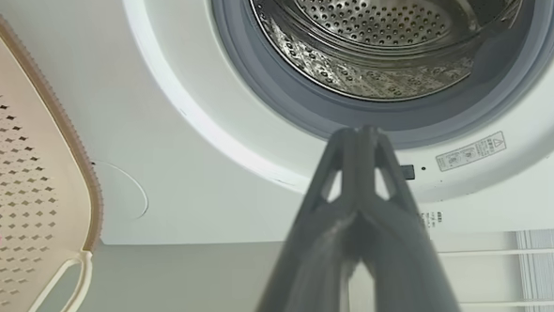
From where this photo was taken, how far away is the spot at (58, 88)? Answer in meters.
0.569 m

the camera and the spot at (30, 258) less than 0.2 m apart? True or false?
false

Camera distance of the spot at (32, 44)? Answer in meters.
0.537 m

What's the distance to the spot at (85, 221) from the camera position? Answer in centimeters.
56.3 cm

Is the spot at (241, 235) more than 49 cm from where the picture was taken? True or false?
true

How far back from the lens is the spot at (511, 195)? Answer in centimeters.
51.3 cm

